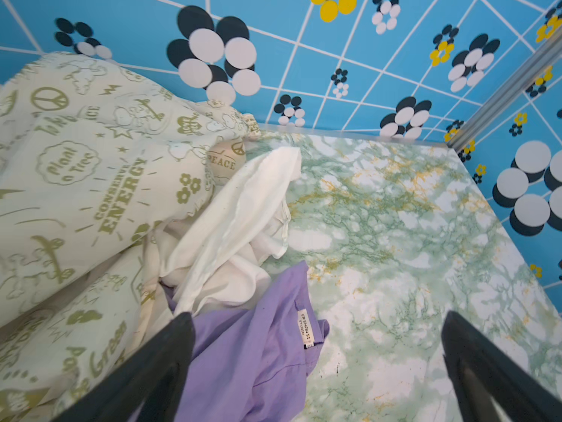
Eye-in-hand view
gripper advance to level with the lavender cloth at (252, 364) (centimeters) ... 10.1
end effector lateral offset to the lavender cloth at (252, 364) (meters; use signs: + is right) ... -0.067
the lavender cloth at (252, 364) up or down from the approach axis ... down
